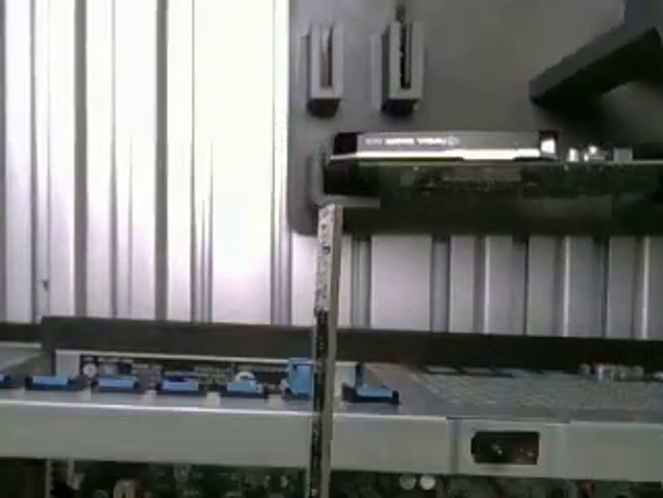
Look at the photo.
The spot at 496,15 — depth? 411mm.
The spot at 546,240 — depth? 418mm.
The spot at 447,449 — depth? 235mm.
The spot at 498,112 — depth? 411mm.
